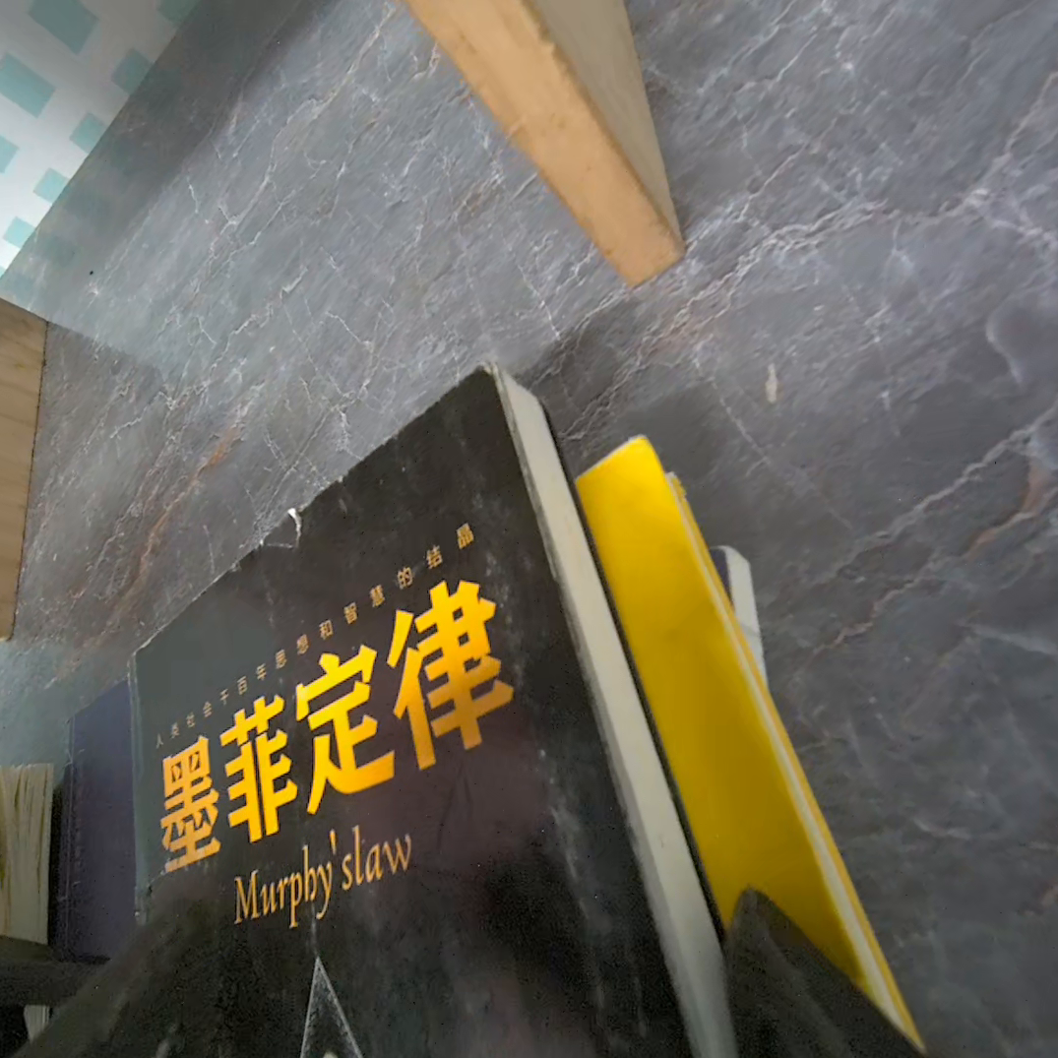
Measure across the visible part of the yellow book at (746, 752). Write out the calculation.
True size ≈ 1.7 cm
Opposite edges: (676, 783), (788, 735)
Size in the image = sqrt((788 - 676)^2 + (783 - 735)^2) = 122 px
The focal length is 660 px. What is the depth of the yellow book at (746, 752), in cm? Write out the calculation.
Distance from the camera = focal length * true size / size in the image = 660 * 1.7 / 122 = 9.2 cm
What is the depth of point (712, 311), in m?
0.146
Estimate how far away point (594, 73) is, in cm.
12.3
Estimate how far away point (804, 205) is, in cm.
13.8
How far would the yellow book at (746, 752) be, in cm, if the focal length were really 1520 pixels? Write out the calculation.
Distance from the camera = focal length * true size / size in the image = 1520 * 1.7 / 122 = 21.2 cm
